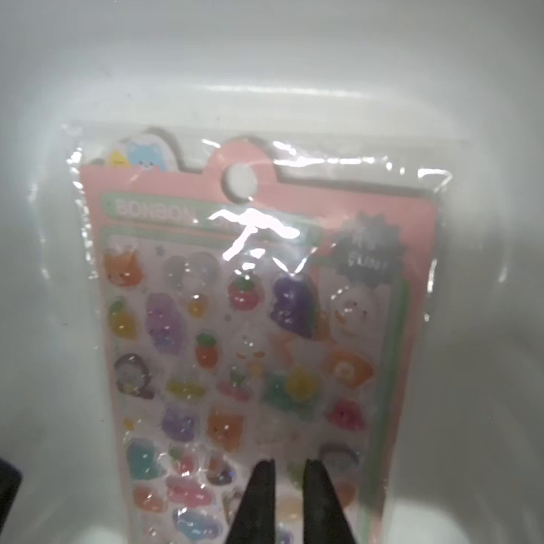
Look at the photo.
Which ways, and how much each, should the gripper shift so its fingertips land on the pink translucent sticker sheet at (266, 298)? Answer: 0.7 centimetres left / 3.9 centimetres up / 2.0 centimetres forward
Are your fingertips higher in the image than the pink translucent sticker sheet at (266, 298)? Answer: no
